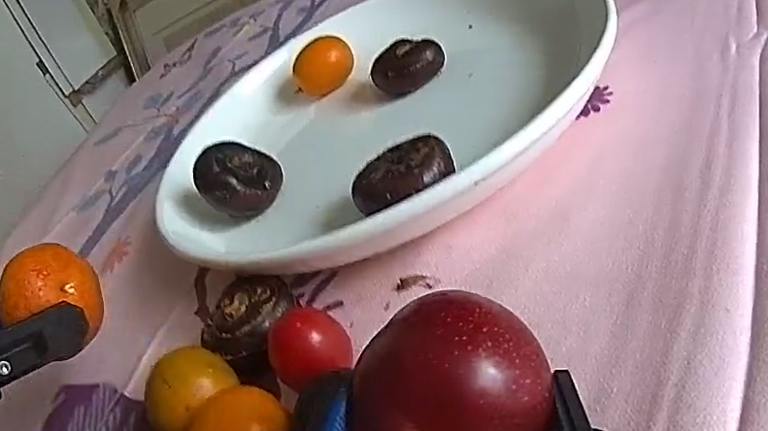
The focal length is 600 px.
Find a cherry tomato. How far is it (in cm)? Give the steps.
Pixel: (310, 344)
Opposite edges: (271, 363), (342, 326)
Size in pixels = sqrt((342 - 271)^2 + (363 - 326)^2) = 80 px
Real size ≈ 2.7 cm
Distance from the camera = focal length * real size / size in pixels = 600 * 2.7 / 80 = 20.2 cm
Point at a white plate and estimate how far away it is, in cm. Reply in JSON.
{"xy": [525, 32], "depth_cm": 32.0}
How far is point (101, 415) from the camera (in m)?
0.24
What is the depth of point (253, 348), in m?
0.21
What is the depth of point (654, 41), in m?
0.28
